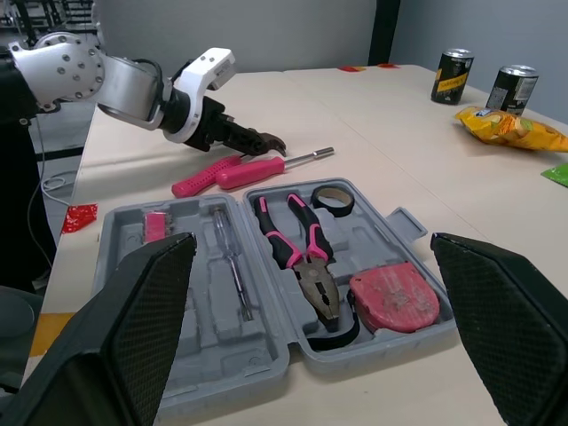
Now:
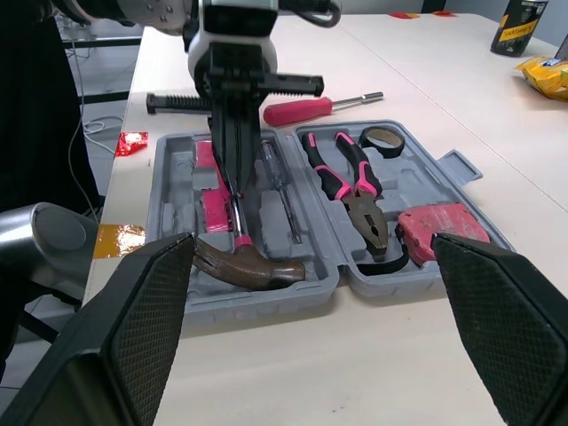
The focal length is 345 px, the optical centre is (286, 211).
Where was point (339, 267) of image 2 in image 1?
[289, 345]
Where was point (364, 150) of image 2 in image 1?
[315, 211]
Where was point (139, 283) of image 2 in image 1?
on the gripper
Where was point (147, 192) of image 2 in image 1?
[93, 272]
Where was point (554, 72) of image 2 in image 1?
[485, 122]
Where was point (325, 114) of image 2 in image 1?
[277, 174]
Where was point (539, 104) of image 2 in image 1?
[477, 150]
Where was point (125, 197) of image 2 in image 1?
[69, 280]
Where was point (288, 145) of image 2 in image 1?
[239, 211]
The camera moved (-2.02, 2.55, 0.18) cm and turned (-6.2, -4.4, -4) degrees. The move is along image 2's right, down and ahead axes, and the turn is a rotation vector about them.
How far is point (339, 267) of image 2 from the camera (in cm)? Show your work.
Match in image 1: (289, 345)
Lens distortion: small
Corrected for the turn = (289, 345) rotated by (6.2, 4.4, 4) degrees = (307, 305)
Disparity in y = 305 − 267 = 38 px
Pixels from centre = 305 − 211 = 94 px
Depth = (focal length × move down − pixels from centre × move ahead) ÷ disparity = (345 × 2.55 − 94 × 0.18) ÷ 38 = (879.75 − 16.92) ÷ 38 = 862.83 ÷ 38 = 22.7 cm
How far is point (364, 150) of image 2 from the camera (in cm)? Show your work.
Match in image 1: (315, 211)
Lens distortion: small
Corrected for the turn = (315, 211) rotated by (6.2, 4.4, 4) degrees = (343, 176)
Disparity in y = 176 − 150 = 26 px
Pixels from centre = 176 − 211 = -35 px
Depth = (focal length × move down − pixels from centre × move ahead) ÷ disparity = (345 × 2.55 − (-35) × 0.18) ÷ 26 = (879.75 − (-6.3)) ÷ 26 = 886.05 ÷ 26 = 34.1 cm
